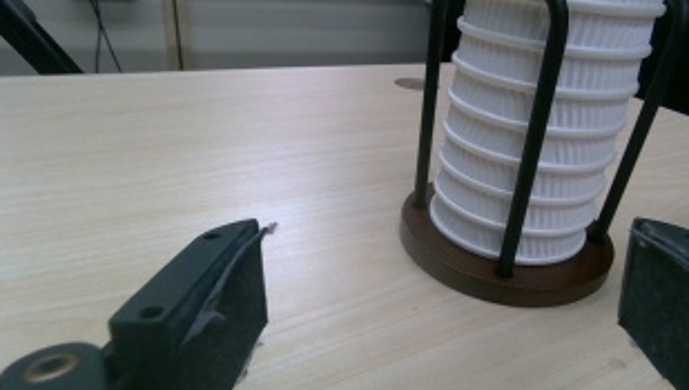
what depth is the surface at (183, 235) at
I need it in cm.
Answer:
The surface at (183, 235) sits about 24cm away.
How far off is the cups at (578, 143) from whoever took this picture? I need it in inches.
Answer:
That's 7in.
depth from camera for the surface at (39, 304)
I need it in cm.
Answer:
Somewhere near 19cm.
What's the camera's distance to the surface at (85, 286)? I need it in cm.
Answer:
Close to 20cm.
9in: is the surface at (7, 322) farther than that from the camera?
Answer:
No.
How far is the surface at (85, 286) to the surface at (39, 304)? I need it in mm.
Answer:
Looks like 16mm.
